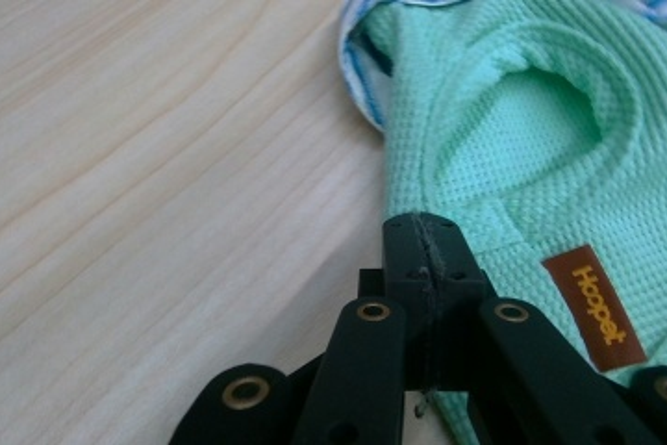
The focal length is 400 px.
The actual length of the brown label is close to 2.9 cm.
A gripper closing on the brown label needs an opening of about 1.2 cm.
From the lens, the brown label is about 10.0 cm away.
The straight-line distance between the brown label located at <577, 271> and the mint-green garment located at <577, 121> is 5.8 cm.
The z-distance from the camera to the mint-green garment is 13.2 cm.
